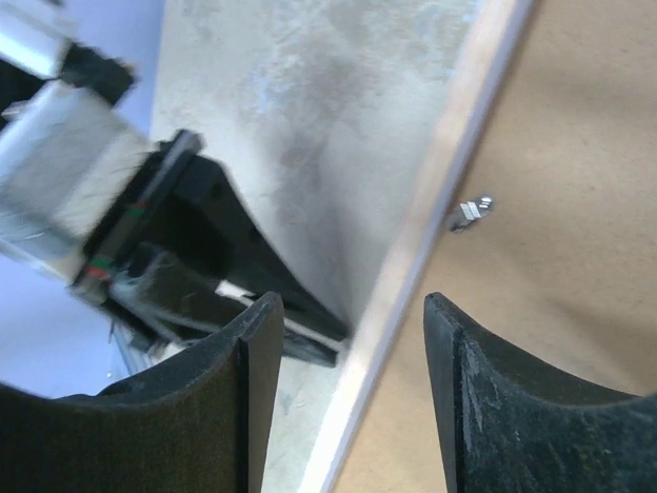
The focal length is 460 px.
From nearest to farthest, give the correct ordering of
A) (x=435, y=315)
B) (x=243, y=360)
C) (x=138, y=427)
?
(x=138, y=427) → (x=243, y=360) → (x=435, y=315)

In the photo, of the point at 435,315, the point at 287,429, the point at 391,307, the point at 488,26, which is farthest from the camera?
the point at 287,429

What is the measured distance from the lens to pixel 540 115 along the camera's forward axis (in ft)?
0.510

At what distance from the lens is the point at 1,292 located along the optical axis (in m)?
0.561

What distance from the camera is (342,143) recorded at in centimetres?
24.8

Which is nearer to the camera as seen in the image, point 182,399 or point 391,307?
point 182,399

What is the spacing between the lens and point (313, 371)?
0.280 m

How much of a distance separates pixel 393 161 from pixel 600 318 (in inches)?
4.53

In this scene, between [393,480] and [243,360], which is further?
[393,480]

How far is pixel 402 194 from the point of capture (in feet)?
0.707

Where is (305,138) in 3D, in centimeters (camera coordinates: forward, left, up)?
(27.5, 1.3, 6.4)

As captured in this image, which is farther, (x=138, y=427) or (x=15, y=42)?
(x=15, y=42)

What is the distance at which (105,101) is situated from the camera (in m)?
0.130

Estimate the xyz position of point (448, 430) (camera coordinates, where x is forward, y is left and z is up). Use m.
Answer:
(0.107, -0.029, -0.044)

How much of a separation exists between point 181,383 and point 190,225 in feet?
0.423

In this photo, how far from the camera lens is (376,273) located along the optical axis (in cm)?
23.2

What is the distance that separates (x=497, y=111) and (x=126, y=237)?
0.144m

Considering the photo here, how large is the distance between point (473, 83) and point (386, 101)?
0.061 metres

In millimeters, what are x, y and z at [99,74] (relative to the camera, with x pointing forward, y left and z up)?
(126, 61, 46)

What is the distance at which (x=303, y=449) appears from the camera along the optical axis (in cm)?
29.3

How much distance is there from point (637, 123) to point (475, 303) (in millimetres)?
84

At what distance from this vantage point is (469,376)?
8.6 cm
